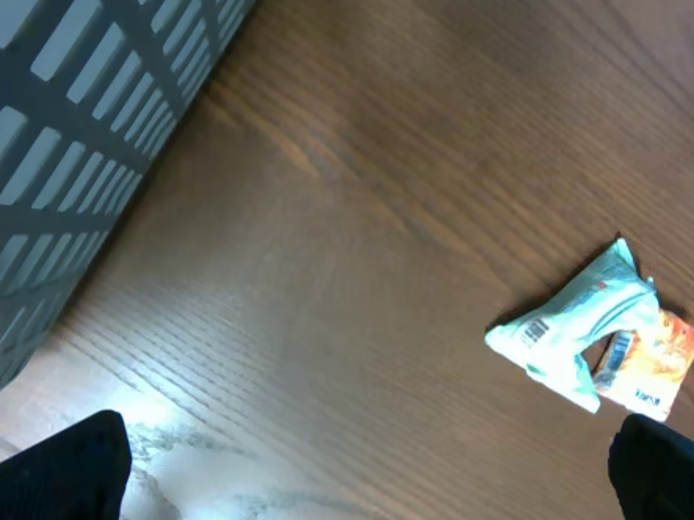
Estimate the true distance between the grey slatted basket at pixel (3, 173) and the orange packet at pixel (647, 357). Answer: 38.6cm
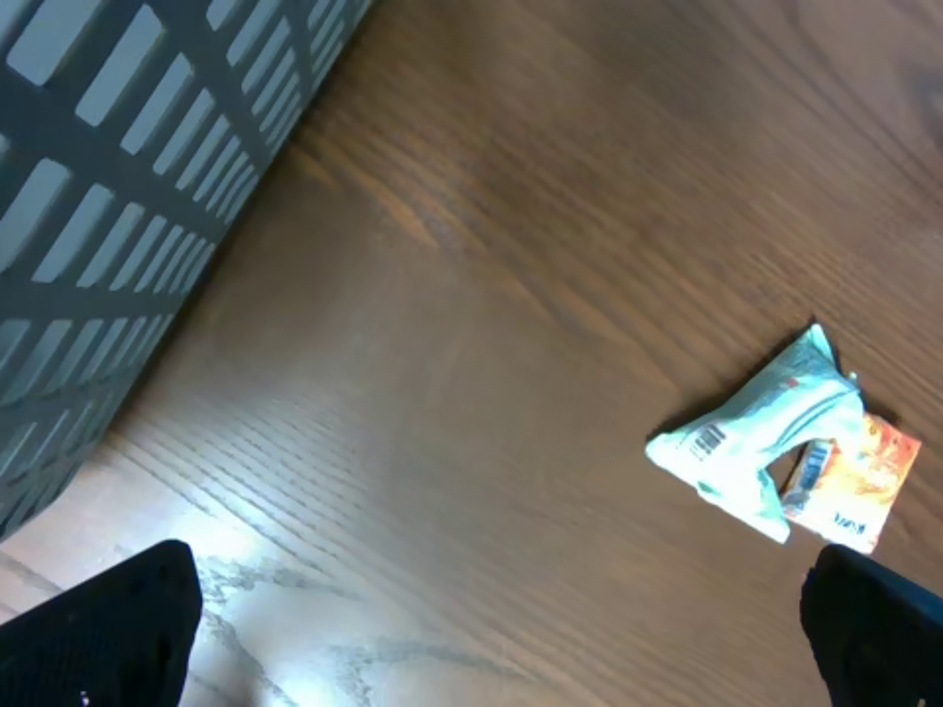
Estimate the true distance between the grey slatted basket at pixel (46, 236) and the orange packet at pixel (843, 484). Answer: 38.5cm
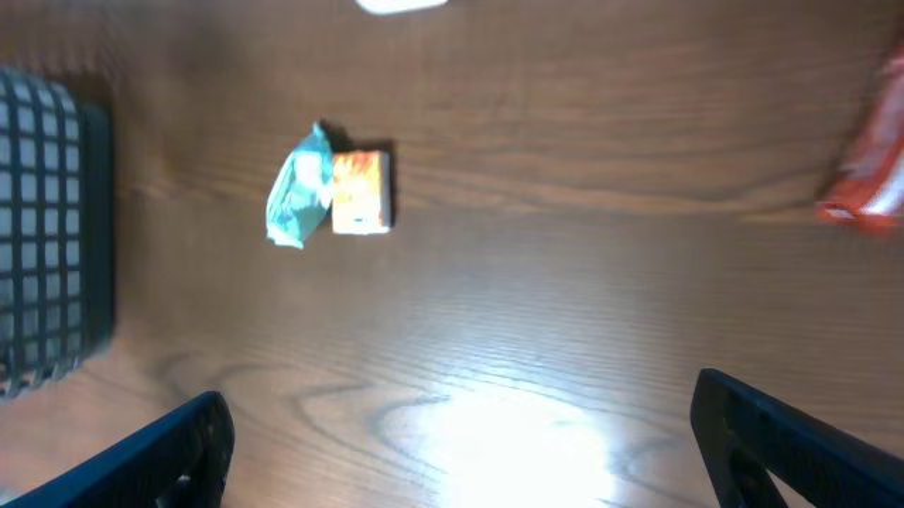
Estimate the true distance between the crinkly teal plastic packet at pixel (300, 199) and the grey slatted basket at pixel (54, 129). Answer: 30.5cm
